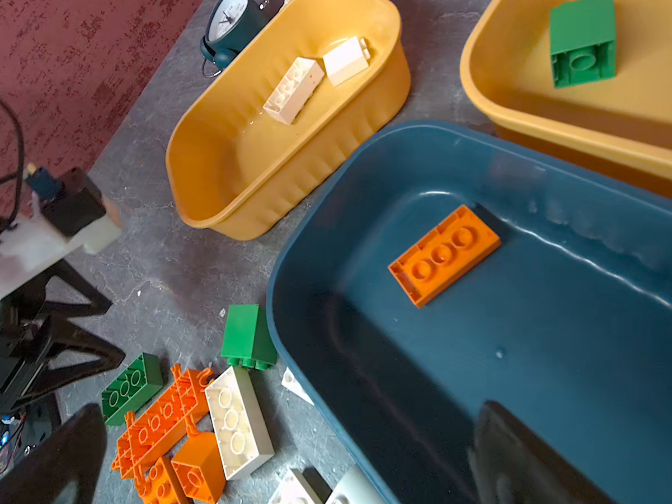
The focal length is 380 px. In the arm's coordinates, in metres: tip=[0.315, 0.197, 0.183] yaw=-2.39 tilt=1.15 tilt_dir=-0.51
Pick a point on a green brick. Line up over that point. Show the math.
Green brick: at (246, 344)
Going straight down, the gripper lands at: (448, 462)
Gap right in the image ≈ -0.126 m
Gap up in the image ≈ 0.073 m
Image right, in the arm's axes = (cos(yaw), sin(yaw)) = (cos(-2.39), sin(-2.39)) = (-0.731, -0.683)
Image up, in the arm's axes = (-sin(yaw), cos(yaw)) = (0.683, -0.731)
Move = gap right × image right + gap up × image up = -0.126 × (-0.731, -0.683) + 0.073 × (0.683, -0.731) = (0.142, 0.033) m
Goal = tip + move = (0.315, 0.197) + (0.142, 0.033) = (0.457, 0.230) m
Distance to move = √(0.142² + 0.033²) = 0.146 m
Lined up before moving (within 0.02 m)? 0.146 ≥ 0.02, so no
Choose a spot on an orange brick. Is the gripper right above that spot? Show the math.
Orange brick: at (451, 249)
Going straight down, the gripper lands at: (448, 462)
Gap right in the image ≈ 0.030 m
Gap up in the image ≈ 0.109 m
Image right, in the arm's axes = (cos(yaw), sin(yaw)) = (cos(-2.39), sin(-2.39)) = (-0.731, -0.683)
Image up, in the arm's axes = (-sin(yaw), cos(yaw)) = (0.683, -0.731)
Move = gap right × image right + gap up × image up = 0.030 × (-0.731, -0.683) + 0.109 × (0.683, -0.731) = (0.053, -0.100) m
Goal = tip + move = (0.315, 0.197) + (0.053, -0.100) = (0.368, 0.097) m
Distance to move = √(0.053² + (-0.100)²) = 0.113 m
Lined up (within 0.02 m)? 0.113 ≥ 0.02, so no
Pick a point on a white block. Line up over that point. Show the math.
White block: at (242, 438)
Going straight down, the gripper lands at: (448, 462)
Gap right in the image ≈ -0.135 m
Gap up in the image ≈ 0.015 m
Image right, in the arm's axes = (cos(yaw), sin(yaw)) = (cos(-2.39), sin(-2.39)) = (-0.731, -0.683)
Image up, in the arm's axes = (-sin(yaw), cos(yaw)) = (0.683, -0.731)
Move = gap right × image right + gap up × image up = -0.135 × (-0.731, -0.683) + 0.015 × (0.683, -0.731) = (0.109, 0.081) m
Goal = tip + move = (0.315, 0.197) + (0.109, 0.081) = (0.424, 0.278) m
Distance to move = √(0.109² + 0.081²) = 0.136 m
Lined up before moving (within 0.02 m)? 0.136 ≥ 0.02, so no
